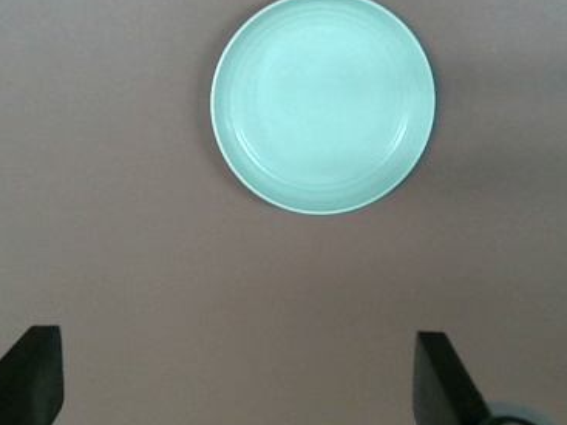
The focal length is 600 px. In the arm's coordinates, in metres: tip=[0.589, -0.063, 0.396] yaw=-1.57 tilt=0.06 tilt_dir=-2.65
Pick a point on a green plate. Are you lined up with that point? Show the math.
Green plate: at (322, 96)
Going straight down, the gripper lands at: (253, 141)
Offset right in the image ~ 0.064 m
Offset up in the image ~ 0.040 m
Image right, in the arm's axes = (cos(yaw), sin(yaw)) = (cos(-1.57), sin(-1.57)) = (0.001, -1.000)
Image up, in the arm's axes = (-sin(yaw), cos(yaw)) = (1.000, 0.001)
Move = offset right * image right + offset up * image up = 0.064 * (0.001, -1.000) + 0.040 * (1.000, 0.001) = (0.040, -0.064) m
Target = tip + move = (0.589, -0.063) + (0.040, -0.064) = (0.629, -0.127) m
Distance to move = sqrt(0.040**2 + (-0.064)**2) = 0.075 m
Lined up (within 0.02 m)? 0.075 >= 0.02, so no
